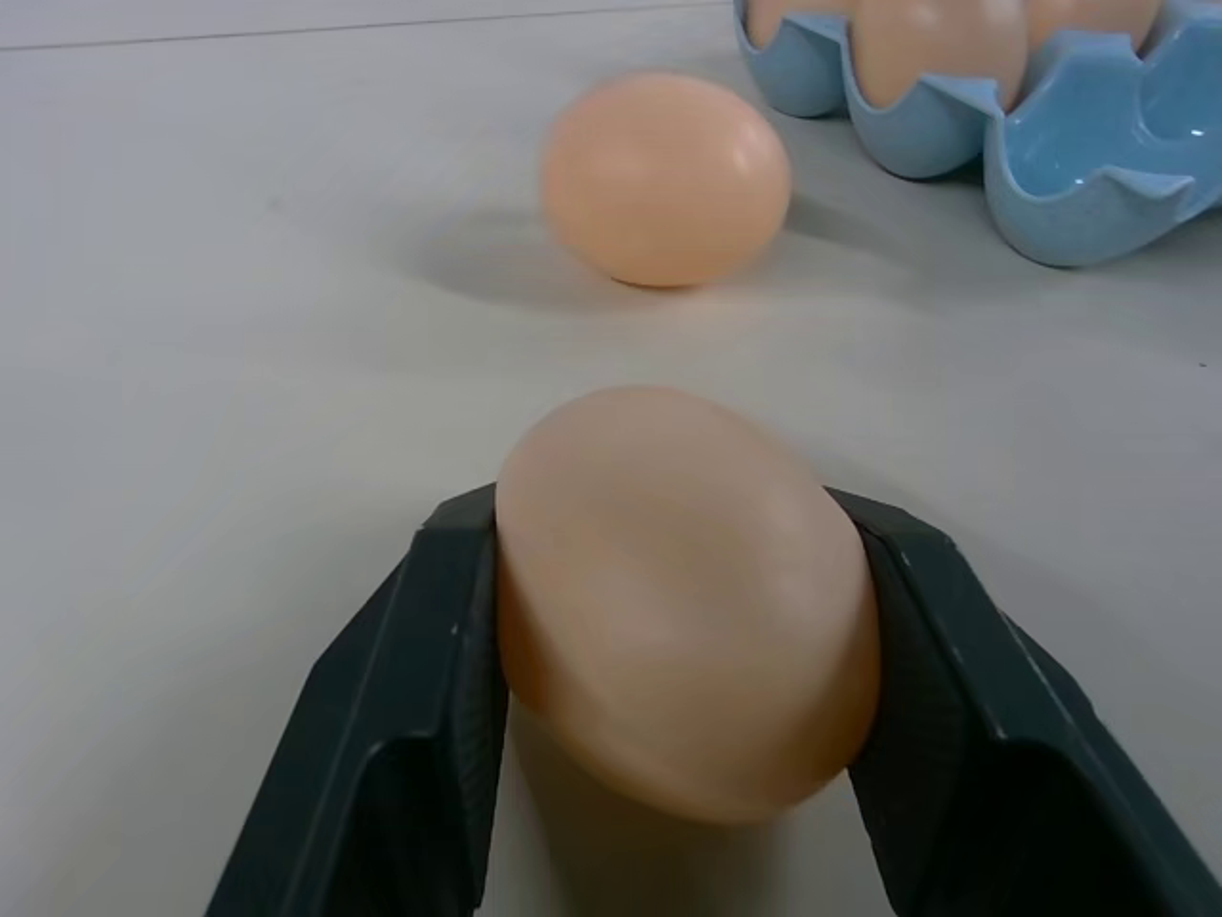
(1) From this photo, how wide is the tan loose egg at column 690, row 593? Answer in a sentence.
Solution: Side to side, the width of the tan loose egg at column 690, row 593 is about 3.8cm.
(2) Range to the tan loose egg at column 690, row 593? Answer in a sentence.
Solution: The camera sees the tan loose egg at column 690, row 593 at a depth of 7.1cm.
